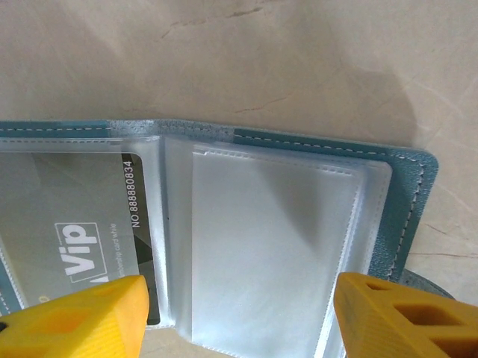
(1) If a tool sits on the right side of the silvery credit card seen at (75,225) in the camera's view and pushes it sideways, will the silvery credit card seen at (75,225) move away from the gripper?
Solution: yes
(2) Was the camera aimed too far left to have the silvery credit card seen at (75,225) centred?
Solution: no
